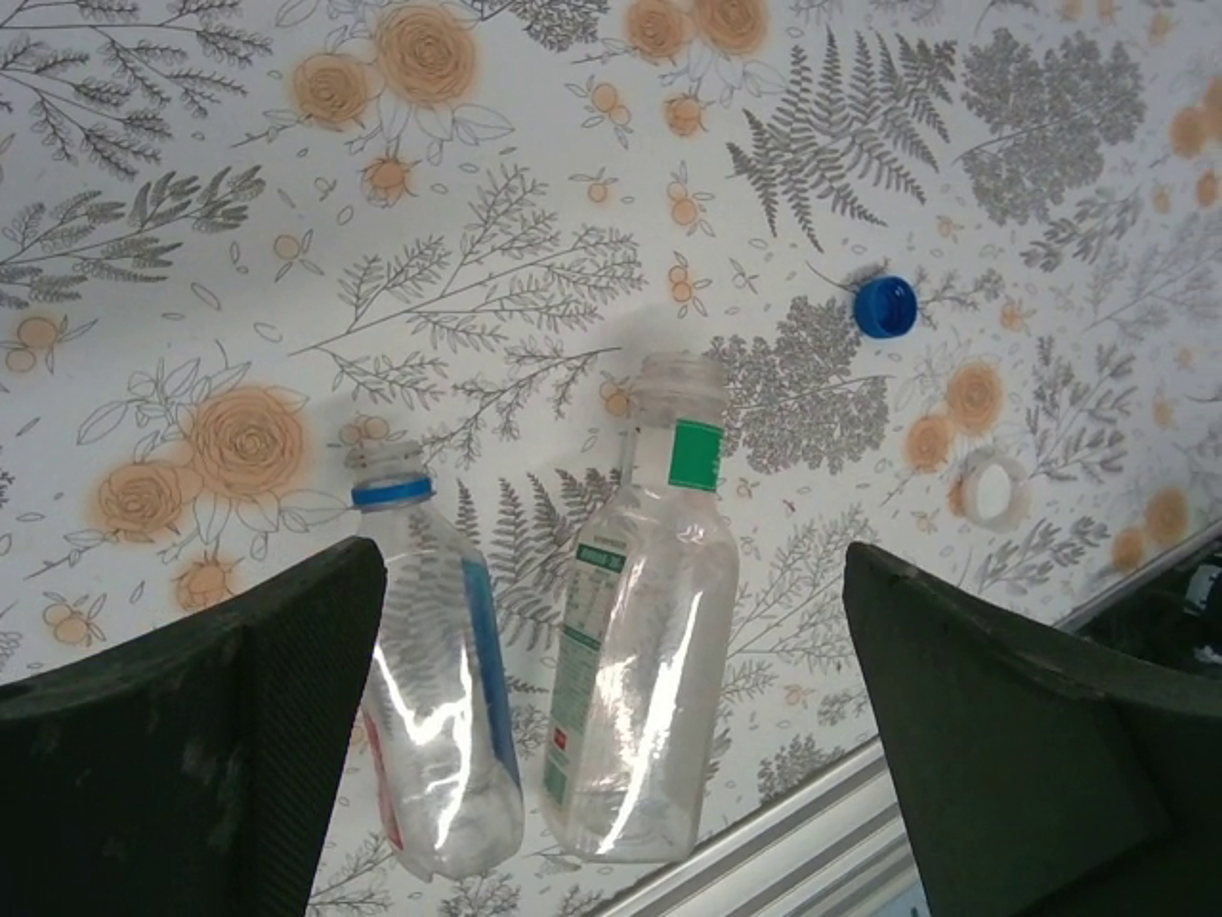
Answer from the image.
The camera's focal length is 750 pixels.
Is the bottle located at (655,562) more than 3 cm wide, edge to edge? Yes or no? yes
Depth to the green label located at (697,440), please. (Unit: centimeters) 30.4 cm
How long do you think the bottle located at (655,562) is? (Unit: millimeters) 205 mm
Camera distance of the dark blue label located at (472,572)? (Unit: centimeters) 29.5 cm
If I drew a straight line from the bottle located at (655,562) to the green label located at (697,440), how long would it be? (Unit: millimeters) 52 mm
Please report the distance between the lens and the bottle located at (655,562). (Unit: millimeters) 293 mm
